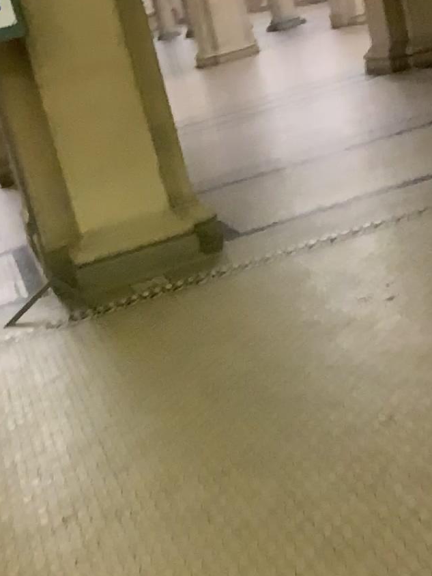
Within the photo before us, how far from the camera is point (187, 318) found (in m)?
4.95

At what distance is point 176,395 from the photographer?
160 inches

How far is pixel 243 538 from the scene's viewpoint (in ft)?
9.58

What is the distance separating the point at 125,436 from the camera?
12.5ft

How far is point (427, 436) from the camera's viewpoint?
3.24 metres

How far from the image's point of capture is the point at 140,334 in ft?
16.1

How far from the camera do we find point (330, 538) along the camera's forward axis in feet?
9.23
